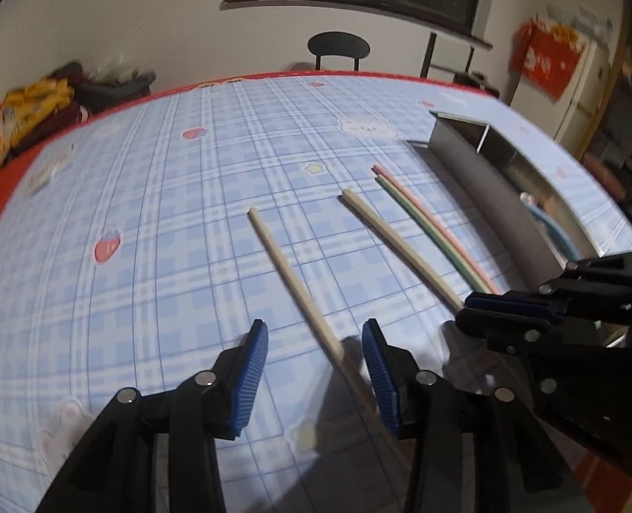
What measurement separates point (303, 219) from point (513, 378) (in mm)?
170

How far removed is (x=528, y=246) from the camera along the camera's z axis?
157mm

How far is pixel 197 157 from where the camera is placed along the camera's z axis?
222mm

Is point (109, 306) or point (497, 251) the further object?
point (497, 251)

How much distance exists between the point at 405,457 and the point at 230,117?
34.2 centimetres

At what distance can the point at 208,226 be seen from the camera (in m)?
0.17

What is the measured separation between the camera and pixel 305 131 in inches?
10.23

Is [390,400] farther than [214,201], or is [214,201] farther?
[214,201]

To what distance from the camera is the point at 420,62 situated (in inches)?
45.00

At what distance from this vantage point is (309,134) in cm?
25.7

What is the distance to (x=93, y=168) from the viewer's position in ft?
0.70

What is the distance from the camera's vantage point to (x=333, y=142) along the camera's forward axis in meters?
0.25

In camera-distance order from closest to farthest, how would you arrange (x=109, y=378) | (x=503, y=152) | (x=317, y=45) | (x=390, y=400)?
(x=390, y=400) → (x=109, y=378) → (x=503, y=152) → (x=317, y=45)

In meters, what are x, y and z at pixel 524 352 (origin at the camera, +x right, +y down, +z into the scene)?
(0.092, 0.042, 0.088)

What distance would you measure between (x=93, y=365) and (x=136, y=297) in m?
0.05

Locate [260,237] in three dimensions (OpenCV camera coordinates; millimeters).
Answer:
(-35, -12, 168)

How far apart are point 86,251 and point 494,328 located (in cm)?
26.6

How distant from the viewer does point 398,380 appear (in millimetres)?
77

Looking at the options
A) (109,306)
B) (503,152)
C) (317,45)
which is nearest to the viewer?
(109,306)

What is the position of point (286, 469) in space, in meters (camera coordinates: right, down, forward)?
(-0.013, 0.091, 0.090)

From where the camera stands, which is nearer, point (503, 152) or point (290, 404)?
point (290, 404)

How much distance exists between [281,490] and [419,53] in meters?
1.67

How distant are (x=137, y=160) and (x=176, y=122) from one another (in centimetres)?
8.5
